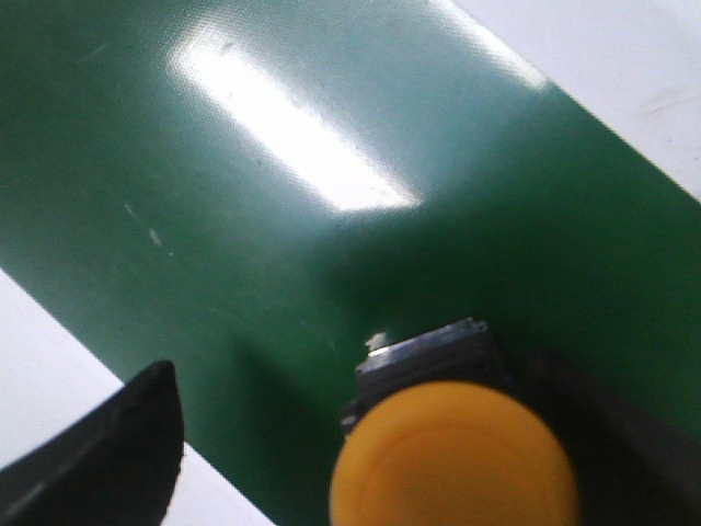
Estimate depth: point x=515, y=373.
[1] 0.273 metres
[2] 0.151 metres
2
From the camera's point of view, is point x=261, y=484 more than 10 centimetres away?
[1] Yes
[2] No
1
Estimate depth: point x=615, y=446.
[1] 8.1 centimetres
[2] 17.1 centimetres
1
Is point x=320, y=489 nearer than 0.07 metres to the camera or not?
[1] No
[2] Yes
1
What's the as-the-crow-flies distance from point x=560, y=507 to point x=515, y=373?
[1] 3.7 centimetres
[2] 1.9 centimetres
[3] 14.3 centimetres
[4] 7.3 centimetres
4
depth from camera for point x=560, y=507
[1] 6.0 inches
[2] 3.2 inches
2
